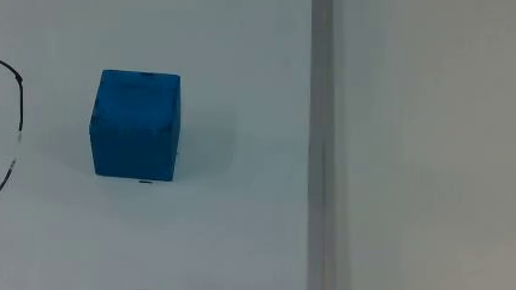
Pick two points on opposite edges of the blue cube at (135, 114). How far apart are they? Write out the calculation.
True span ≈ 6.8 cm
Edges: (130, 178), (139, 71)
Span in pixels = √((139 - 130)² + (178 - 71)²) = 107 px
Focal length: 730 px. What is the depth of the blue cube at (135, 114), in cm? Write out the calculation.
Distance = focal length × true span / span in pixels = 730 × 6.8 / 107 = 46.4 cm
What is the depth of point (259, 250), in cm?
43.3
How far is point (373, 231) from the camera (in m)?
0.448
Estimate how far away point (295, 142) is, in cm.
48.6
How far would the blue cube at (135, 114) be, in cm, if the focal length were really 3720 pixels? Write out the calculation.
Distance = focal length × true span / span in pixels = 3720 × 6.8 / 107 = 236.4 cm
